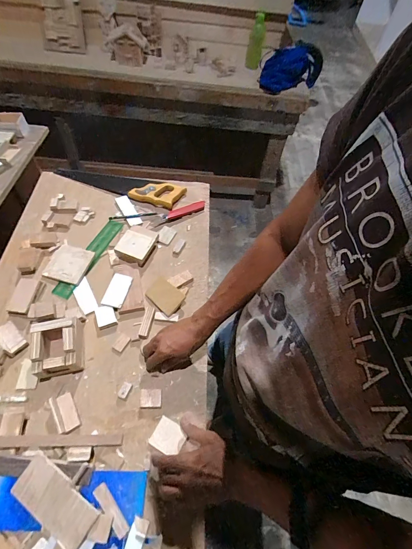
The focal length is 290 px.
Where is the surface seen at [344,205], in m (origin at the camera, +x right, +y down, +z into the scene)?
(0.124, -0.062, 0.255)

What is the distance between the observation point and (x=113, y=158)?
5.777ft

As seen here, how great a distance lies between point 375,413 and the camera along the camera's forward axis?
8.36 inches

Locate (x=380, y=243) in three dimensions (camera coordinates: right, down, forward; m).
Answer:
(0.135, -0.024, 0.221)

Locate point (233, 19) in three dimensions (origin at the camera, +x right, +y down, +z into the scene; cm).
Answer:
(13.8, -126.0, 141.5)

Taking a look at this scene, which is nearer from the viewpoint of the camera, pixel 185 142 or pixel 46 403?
pixel 46 403

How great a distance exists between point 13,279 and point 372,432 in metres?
0.76

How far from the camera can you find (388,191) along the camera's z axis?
217mm

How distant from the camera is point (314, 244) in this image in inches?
11.22

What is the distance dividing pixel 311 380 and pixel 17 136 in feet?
3.72

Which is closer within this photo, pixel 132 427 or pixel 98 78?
pixel 132 427

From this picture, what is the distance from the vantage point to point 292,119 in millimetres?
1438

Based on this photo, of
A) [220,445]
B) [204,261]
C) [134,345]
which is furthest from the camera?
[204,261]

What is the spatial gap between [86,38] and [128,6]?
26.1cm

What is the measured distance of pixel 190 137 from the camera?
5.254ft

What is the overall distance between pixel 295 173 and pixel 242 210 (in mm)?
488

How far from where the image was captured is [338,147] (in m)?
0.31

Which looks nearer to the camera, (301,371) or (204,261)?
(301,371)

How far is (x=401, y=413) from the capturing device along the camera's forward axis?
19.6 centimetres

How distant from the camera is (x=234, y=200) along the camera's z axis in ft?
6.42

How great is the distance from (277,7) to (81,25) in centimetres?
98.4

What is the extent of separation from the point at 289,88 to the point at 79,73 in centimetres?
101.5

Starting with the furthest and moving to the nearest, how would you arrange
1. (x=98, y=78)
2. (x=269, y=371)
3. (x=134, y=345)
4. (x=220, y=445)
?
(x=98, y=78) → (x=134, y=345) → (x=220, y=445) → (x=269, y=371)
